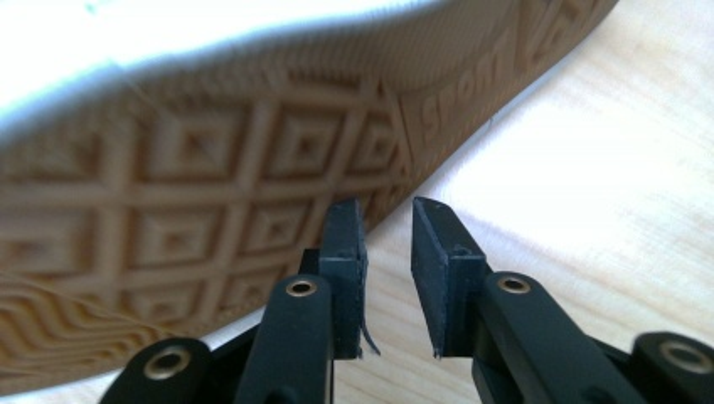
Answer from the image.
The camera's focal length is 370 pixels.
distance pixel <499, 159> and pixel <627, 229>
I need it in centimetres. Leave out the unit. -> 5.5
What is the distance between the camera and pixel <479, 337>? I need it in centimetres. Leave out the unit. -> 7.4
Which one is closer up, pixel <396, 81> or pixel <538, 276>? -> pixel <396, 81>
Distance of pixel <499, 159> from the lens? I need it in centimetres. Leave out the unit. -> 14.5
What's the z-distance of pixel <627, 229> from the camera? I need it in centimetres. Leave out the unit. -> 13.8
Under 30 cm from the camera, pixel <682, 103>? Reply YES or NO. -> YES
